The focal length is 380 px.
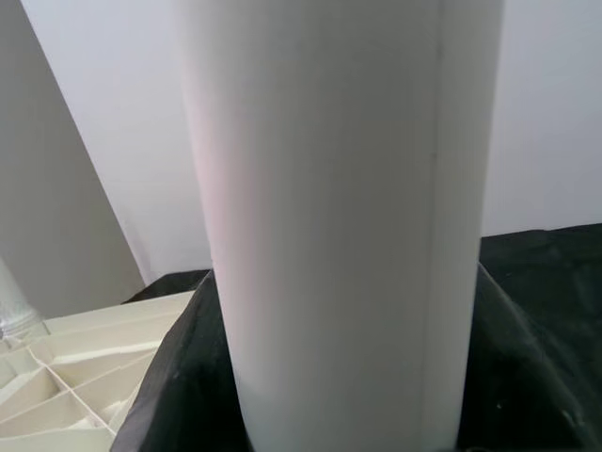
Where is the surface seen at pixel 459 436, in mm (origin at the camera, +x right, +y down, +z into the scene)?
(26, 36, 63)

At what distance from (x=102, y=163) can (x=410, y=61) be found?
858 millimetres

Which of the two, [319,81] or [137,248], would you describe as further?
[137,248]

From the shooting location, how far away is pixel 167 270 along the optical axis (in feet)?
2.60

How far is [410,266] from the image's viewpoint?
0.06 m

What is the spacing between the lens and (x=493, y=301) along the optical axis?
6.7 cm

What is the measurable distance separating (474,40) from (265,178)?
1.29 inches

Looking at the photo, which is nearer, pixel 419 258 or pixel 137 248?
pixel 419 258

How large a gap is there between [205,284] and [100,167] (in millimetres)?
827

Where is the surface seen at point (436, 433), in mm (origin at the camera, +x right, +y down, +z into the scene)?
(22, 34, 60)

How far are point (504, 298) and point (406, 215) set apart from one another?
3.0 centimetres

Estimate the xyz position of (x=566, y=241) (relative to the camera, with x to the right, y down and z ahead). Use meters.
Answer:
(0.332, 0.025, 0.471)

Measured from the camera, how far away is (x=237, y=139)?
0.05 m

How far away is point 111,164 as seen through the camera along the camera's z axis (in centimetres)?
77.8

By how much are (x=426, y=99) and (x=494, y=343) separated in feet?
0.13

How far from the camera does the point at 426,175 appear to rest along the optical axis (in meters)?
0.05

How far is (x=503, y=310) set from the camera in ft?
0.22

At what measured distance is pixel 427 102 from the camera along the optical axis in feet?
0.16

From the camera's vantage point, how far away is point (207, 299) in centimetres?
6.9
